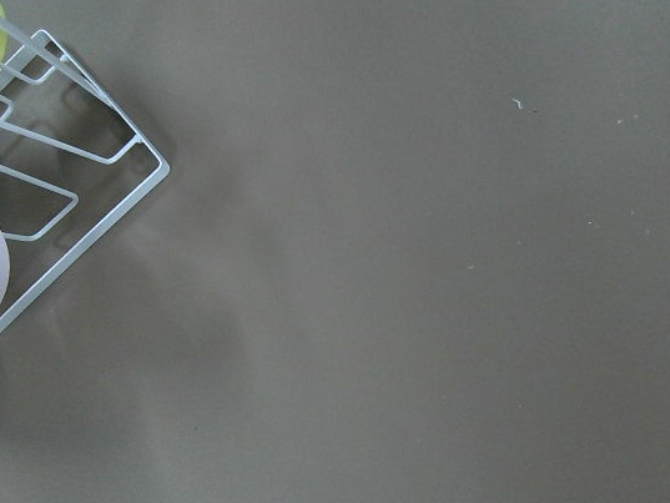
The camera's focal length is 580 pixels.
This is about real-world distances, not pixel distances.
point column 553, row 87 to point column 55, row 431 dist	15.3 in
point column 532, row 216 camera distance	14.1 in
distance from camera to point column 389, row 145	14.7 in
